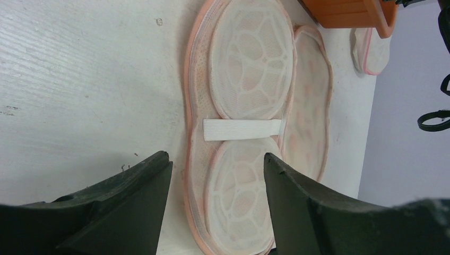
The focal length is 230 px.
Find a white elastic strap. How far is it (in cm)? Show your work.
Pixel: (241, 129)
Opposite edges: (244, 120), (244, 139)
Span in pixels = 139 - 120 = 19 px
Real span: about 2.3 cm
Distance from the camera = focal length * real span / span in pixels = 230 * 2.3 / 19 = 27.8 cm
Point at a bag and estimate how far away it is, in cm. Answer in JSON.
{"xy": [249, 74], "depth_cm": 28.6}
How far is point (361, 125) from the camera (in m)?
0.66
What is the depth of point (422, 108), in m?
0.68
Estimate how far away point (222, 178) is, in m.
0.27
